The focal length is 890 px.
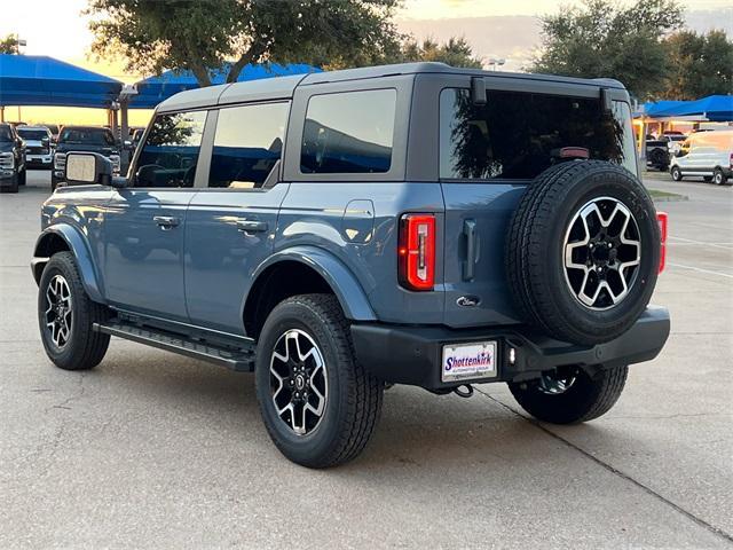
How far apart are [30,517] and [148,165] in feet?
8.99

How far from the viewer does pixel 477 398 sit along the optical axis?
5883 mm

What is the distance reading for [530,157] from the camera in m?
4.43

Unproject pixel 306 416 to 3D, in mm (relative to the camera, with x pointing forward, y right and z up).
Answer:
(4473, -301, -709)

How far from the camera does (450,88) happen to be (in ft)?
13.8

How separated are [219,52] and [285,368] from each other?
21720 mm

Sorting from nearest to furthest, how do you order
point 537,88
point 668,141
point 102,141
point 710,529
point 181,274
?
point 710,529
point 537,88
point 181,274
point 102,141
point 668,141

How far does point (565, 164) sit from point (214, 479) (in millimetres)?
2222

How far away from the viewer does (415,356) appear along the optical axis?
13.0ft

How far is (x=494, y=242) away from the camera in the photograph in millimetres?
4180

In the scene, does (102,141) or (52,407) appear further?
(102,141)

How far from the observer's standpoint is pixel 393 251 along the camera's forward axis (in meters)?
3.99

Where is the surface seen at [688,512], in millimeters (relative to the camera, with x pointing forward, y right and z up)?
(3971, 1435, -1058)

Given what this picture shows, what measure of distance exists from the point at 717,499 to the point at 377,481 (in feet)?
5.20

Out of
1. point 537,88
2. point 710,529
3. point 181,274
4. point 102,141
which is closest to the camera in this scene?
point 710,529

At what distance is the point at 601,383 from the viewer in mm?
5055

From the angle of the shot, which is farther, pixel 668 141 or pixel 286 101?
pixel 668 141

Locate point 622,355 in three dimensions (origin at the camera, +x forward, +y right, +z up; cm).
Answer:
(456, 131, -41)

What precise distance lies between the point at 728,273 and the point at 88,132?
65.4 feet

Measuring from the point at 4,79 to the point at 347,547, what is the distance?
3526 centimetres

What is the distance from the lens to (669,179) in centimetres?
4097

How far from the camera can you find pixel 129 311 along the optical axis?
5.91 metres

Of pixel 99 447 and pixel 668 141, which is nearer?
pixel 99 447
